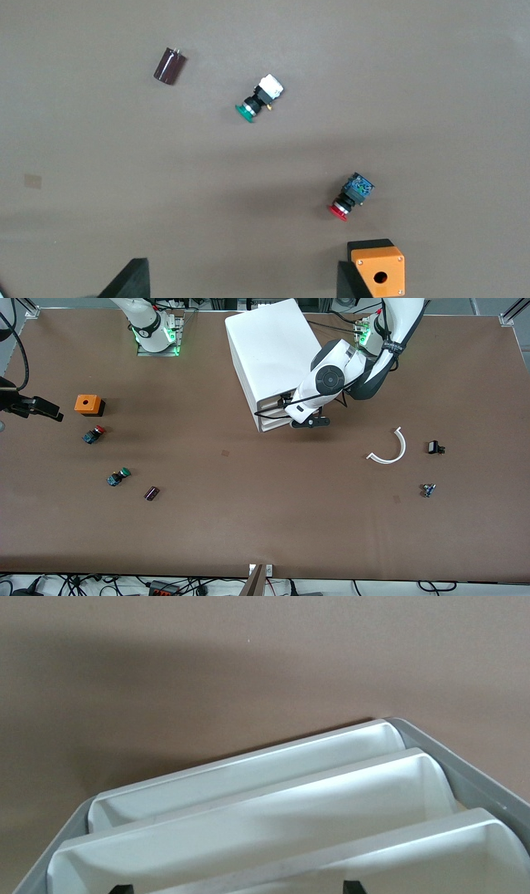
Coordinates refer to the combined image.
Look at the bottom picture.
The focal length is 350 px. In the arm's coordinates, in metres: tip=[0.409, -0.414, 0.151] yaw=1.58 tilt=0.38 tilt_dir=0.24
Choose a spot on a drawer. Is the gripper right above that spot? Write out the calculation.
Drawer: at (270, 890)
Going straight down, the gripper lands at: (241, 884)
Offset right in the picture ≈ 0.014 m
Offset up in the picture ≈ -0.003 m
Picture right, in the arm's axes = (cos(yaw), sin(yaw)) = (cos(1.58), sin(1.58)) = (-0.009, 1.000)
Picture up, in the arm's axes = (-sin(yaw), cos(yaw)) = (-1.000, -0.009)
Move = offset right × picture right + offset up × picture up = 0.014 × (-0.009, 1.000) + (-0.003) × (-1.000, -0.009) = (0.003, 0.014) m
Target = tip + move = (0.409, -0.414) + (0.003, 0.014) = (0.412, -0.400) m
Distance to move = √(0.003² + 0.014²) = 0.014 m
Lined up (within 0.02 m)? 0.014 < 0.02, so yes
